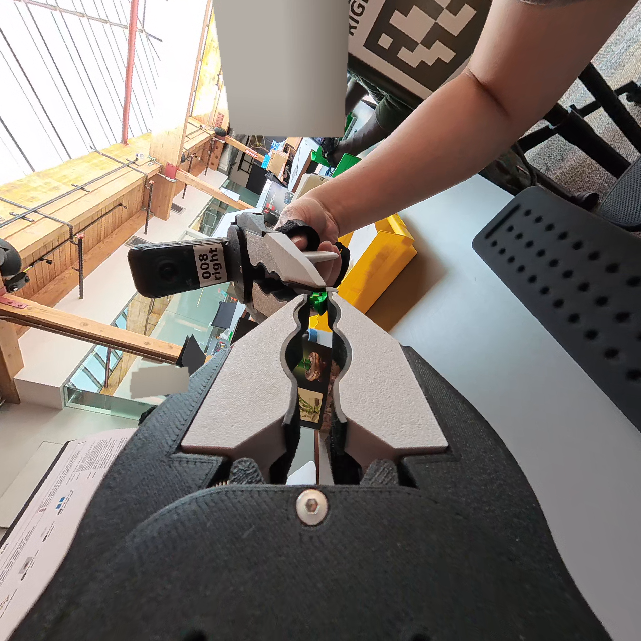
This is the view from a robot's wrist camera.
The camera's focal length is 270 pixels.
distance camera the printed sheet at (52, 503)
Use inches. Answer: 18.8
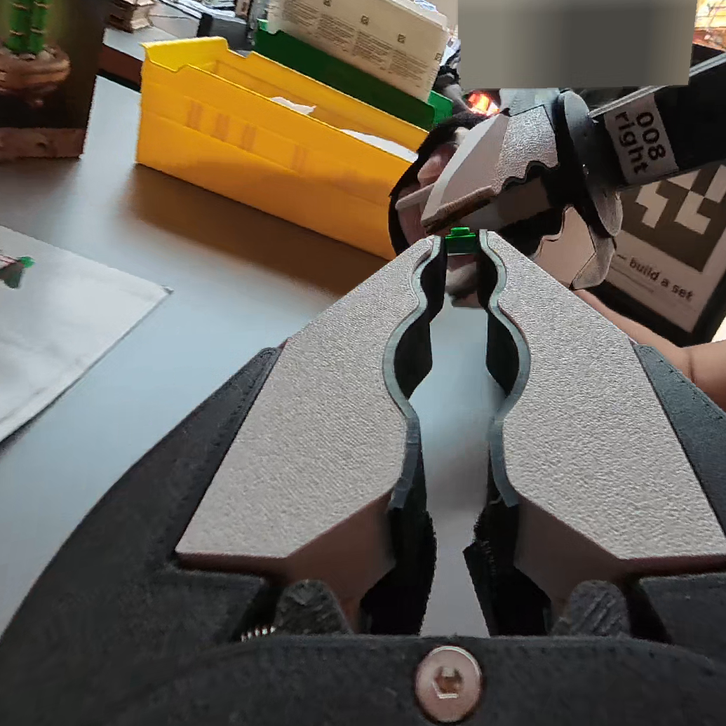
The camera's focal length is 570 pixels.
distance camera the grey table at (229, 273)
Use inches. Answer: 17.0
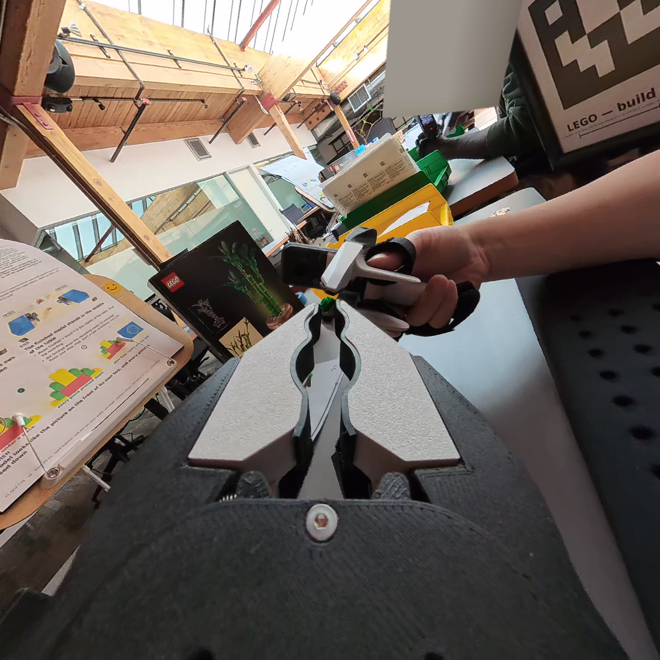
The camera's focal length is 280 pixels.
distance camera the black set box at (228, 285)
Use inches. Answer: 19.9
